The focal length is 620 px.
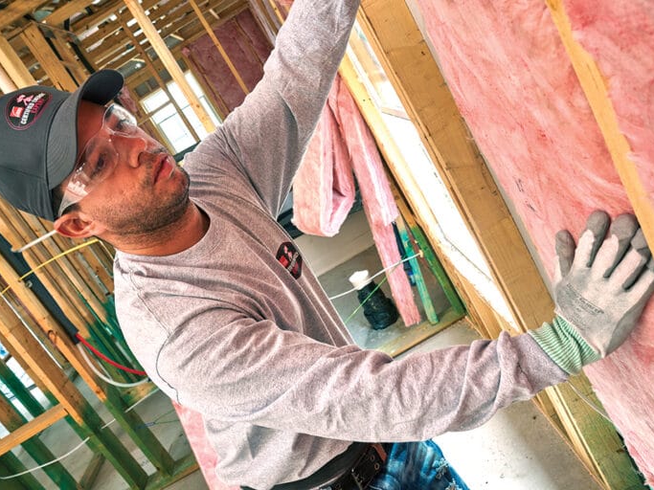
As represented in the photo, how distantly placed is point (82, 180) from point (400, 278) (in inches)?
113

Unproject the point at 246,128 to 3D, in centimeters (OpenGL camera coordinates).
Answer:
(-24, 34, -185)

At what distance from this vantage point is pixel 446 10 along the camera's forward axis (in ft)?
3.87

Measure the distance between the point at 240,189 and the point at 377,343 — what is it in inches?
115

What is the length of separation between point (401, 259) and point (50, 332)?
2.27 meters

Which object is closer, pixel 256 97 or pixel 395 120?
pixel 256 97

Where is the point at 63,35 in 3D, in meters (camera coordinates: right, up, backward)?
(-1.92, 1.53, -4.55)

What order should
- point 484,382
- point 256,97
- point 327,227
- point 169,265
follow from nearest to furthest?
point 484,382
point 169,265
point 256,97
point 327,227

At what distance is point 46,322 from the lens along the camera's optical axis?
387 centimetres

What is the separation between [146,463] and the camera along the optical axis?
4874 millimetres

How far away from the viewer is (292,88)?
172cm

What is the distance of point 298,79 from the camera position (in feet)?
5.57

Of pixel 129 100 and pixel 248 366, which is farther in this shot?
pixel 129 100

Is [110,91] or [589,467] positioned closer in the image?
[110,91]

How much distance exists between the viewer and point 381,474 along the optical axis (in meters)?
1.81

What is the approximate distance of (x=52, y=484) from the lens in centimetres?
543

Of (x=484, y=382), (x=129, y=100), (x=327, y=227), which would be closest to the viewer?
(x=484, y=382)

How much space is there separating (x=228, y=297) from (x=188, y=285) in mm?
95

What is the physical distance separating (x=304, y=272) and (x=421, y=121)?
59cm

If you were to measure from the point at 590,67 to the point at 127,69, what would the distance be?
12.6 meters

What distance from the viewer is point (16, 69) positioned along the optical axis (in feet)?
8.87

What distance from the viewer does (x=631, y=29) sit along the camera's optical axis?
24.4 inches

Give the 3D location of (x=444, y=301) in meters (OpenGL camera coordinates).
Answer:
(0.89, -0.43, -4.72)
